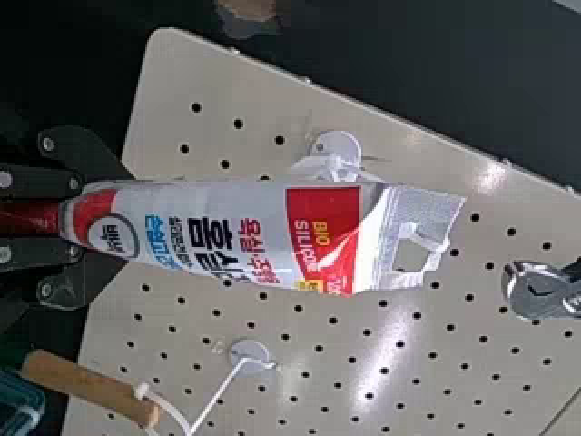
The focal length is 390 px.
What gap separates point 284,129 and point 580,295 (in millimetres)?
185

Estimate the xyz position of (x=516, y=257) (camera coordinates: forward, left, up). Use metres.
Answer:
(0.278, -0.162, -0.028)

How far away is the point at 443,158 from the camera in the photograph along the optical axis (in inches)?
10.10

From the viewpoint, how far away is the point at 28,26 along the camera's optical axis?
257 mm

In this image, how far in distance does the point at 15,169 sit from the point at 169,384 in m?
0.286

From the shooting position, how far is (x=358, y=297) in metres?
0.297

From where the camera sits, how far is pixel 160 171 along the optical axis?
0.273 meters

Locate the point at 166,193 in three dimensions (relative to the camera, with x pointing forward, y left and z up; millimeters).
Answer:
(94, 29, 6)

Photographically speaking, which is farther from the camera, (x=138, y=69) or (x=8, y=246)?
(x=138, y=69)

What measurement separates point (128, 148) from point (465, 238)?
243mm

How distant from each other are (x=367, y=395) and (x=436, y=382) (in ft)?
0.190

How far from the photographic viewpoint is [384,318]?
0.990ft

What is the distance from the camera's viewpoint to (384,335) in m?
0.307

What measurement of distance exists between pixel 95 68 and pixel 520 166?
0.986 ft

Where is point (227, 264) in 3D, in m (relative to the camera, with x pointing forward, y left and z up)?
(0.086, 0.014, -0.010)

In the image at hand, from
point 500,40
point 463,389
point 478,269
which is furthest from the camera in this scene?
point 463,389

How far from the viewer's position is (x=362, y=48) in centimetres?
26.1

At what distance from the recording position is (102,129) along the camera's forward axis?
0.278 meters

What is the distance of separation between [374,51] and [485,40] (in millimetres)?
70

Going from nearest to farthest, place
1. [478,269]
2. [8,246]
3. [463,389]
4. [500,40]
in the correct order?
[8,246] → [500,40] → [478,269] → [463,389]

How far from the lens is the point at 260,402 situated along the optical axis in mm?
340

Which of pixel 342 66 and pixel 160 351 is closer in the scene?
pixel 342 66

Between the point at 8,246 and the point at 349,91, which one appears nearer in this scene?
the point at 8,246
